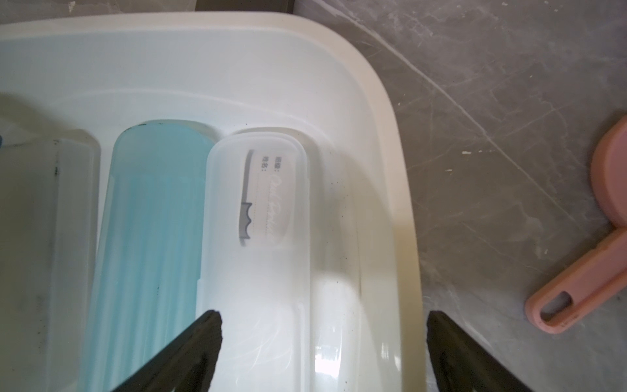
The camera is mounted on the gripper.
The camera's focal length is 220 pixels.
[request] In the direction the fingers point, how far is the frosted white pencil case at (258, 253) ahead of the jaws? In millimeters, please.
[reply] About 56 mm along the axis.
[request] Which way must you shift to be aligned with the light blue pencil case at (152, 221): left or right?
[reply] That's left.
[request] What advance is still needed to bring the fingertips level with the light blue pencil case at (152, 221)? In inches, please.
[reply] Approx. 2.8 in.
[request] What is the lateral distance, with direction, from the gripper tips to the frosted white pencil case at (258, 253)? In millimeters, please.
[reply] Roughly 40 mm to the left for the frosted white pencil case at (258, 253).
